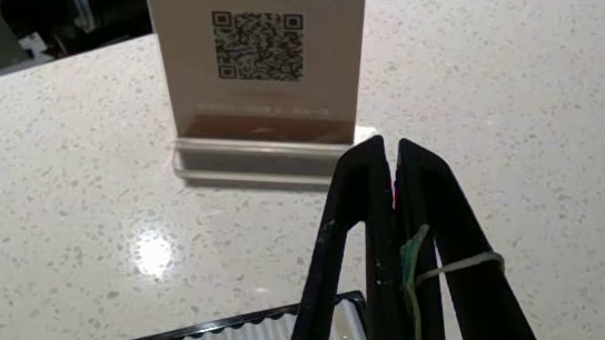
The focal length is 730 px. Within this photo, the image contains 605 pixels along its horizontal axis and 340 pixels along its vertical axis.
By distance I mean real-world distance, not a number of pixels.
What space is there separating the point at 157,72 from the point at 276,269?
0.547 ft

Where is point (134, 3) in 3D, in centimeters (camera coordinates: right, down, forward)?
(-26.9, -26.7, 119.2)

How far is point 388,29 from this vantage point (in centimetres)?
48.8

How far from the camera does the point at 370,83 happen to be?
0.455 metres

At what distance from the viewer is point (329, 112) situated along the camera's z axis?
39.2cm

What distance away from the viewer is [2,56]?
4.518ft

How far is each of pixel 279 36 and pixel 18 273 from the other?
17.7 centimetres

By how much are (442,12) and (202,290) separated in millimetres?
261

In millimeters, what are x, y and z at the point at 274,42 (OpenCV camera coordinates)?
(-13, -62, 360)

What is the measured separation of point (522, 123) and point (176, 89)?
204mm

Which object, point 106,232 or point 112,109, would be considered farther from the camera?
point 112,109

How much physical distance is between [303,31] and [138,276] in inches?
5.78

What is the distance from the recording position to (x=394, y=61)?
1.535ft

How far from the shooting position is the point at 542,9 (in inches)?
19.66

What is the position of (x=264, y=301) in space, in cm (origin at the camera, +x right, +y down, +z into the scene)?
(-1.8, 6.6, 35.8)

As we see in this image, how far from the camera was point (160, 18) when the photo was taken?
1.153 ft

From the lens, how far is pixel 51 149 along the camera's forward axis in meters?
0.422

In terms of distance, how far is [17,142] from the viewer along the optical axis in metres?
0.425

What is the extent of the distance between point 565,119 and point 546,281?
118 mm
